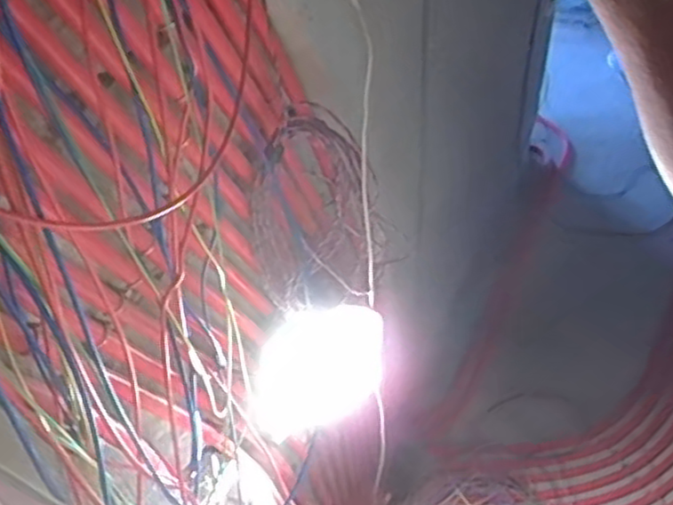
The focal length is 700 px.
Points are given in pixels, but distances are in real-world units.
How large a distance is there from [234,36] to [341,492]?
4.301 ft

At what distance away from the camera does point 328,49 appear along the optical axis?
0.81 meters

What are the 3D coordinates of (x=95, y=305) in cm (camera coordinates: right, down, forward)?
(-20.9, 4.6, 60.6)

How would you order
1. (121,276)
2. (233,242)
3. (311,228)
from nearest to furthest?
(121,276)
(233,242)
(311,228)

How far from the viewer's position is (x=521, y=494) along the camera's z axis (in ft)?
5.68

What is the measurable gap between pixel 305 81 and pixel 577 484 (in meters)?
1.39

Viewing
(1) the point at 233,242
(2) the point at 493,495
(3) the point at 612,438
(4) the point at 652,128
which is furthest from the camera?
(3) the point at 612,438

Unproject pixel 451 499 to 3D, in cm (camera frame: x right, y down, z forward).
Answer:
(26.7, 57.5, 162.7)

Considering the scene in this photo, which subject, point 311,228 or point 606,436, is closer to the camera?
point 311,228

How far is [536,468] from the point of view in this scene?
5.885 ft

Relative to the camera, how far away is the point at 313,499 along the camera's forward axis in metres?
1.70

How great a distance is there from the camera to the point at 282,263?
85.6 centimetres

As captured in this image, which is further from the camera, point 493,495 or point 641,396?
point 641,396

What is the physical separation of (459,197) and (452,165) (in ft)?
0.41

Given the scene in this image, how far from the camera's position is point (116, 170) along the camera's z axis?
0.56 m

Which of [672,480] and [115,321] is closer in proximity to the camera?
[115,321]

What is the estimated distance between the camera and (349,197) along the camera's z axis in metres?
0.83

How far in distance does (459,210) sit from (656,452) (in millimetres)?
865

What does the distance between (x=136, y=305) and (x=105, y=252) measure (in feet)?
0.25

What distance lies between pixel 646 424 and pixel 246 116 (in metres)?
1.62

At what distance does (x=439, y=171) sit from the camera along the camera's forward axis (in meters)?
2.04

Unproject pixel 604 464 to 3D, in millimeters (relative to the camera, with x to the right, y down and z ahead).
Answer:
(712, 564, 1855)

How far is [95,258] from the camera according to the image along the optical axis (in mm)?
600
